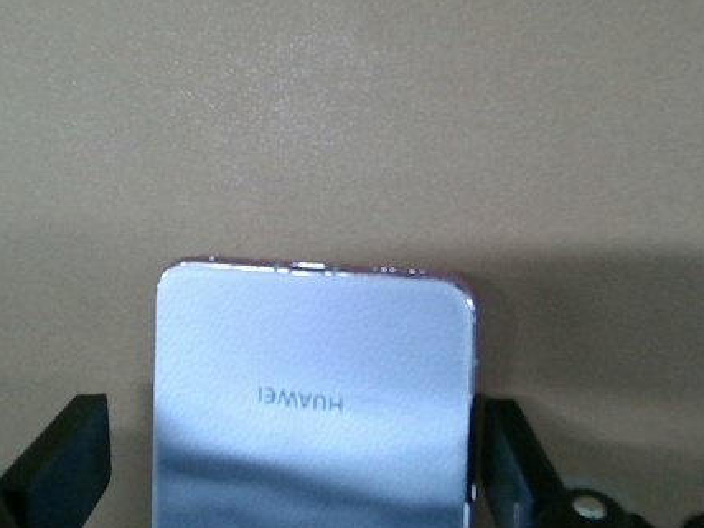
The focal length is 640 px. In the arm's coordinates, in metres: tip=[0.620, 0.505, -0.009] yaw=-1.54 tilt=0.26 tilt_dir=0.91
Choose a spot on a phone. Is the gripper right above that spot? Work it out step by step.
Phone: at (310, 436)
Where the gripper would land: (303, 414)
Gap right in the image ≈ 0.007 m
Gap up in the image ≈ 0.003 m
Image right, in the arm's axes = (cos(yaw), sin(yaw)) = (cos(-1.54), sin(-1.54)) = (0.031, -1.000)
Image up, in the arm's axes = (-sin(yaw), cos(yaw)) = (1.000, 0.031)
Move = gap right * image right + gap up * image up = 0.007 * (0.031, -1.000) + 0.003 * (1.000, 0.031) = (0.003, -0.007) m
Target = tip + move = (0.620, 0.505) + (0.003, -0.007) = (0.623, 0.498) m
Length of the move = sqrt(0.003^2 + (-0.007)^2) = 0.008 m
Lined up (within 0.02 m)? 0.008 < 0.02, so yes
